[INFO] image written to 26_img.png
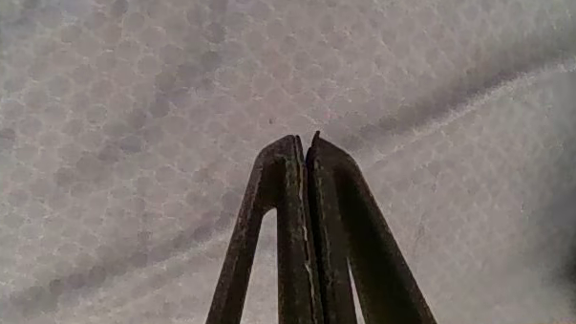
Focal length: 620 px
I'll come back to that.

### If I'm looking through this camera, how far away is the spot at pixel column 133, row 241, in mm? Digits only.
215

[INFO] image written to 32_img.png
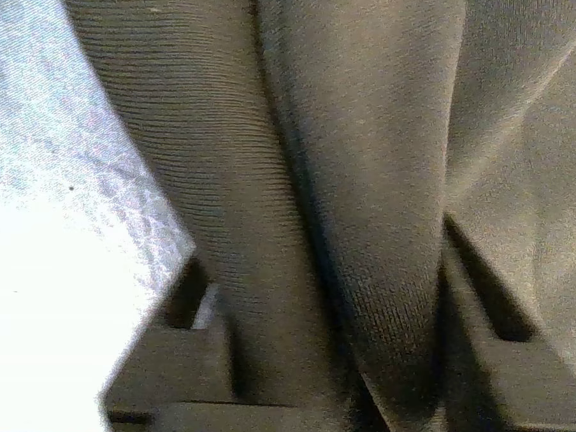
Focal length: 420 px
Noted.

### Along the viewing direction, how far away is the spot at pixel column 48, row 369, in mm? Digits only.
117

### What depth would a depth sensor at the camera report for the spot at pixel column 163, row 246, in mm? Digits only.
123

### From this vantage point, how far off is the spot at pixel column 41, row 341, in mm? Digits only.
114

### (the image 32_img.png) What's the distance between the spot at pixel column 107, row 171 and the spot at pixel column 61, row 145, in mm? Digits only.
13

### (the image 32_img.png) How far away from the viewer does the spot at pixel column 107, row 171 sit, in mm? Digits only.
113

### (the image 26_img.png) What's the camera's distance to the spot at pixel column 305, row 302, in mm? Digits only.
88

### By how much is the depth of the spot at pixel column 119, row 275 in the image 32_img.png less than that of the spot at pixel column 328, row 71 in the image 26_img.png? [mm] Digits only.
96

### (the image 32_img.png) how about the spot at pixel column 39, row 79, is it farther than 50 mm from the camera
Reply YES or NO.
YES

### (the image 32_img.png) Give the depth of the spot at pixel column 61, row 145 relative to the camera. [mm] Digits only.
106

